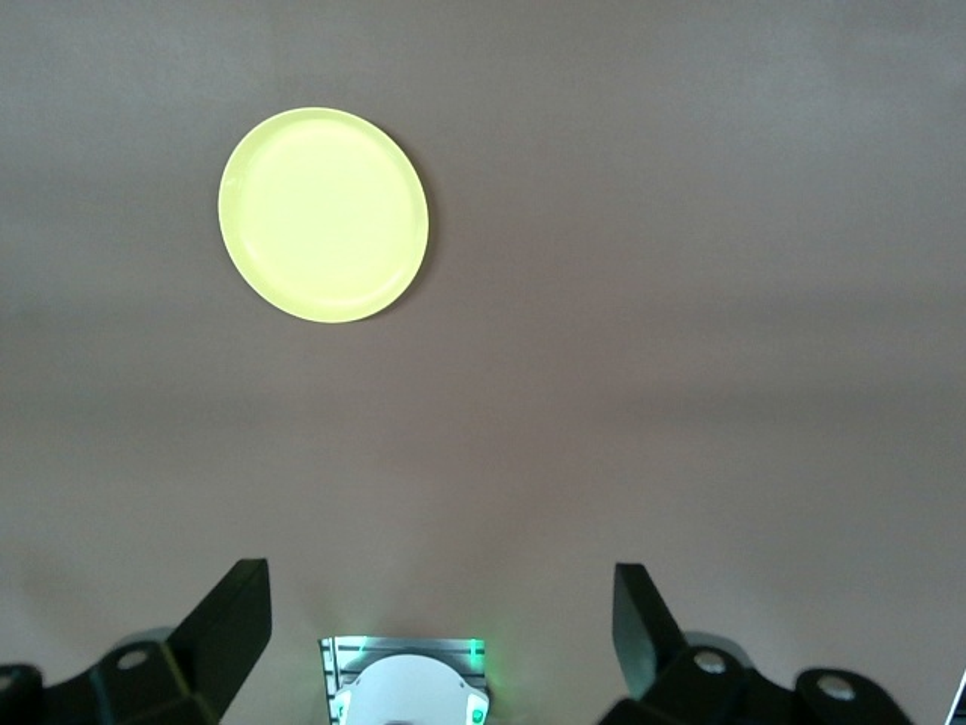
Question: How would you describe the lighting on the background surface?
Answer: Dim and somewhat uneven.

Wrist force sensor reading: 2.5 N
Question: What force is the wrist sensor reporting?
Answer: The wrist sensor is reporting a force of 2.5 N.

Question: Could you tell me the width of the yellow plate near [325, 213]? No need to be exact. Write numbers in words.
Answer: nineteen centimetres

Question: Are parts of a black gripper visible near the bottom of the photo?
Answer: Yes, they are.

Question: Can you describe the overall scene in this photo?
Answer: A round, pale yellow-green plate lies on a plain greyish-brown surface. Two black gripper fingers reach in from the bottom corners, and between them at the bottom edge is a white rounded object on a metallic-looking base with a green glow.

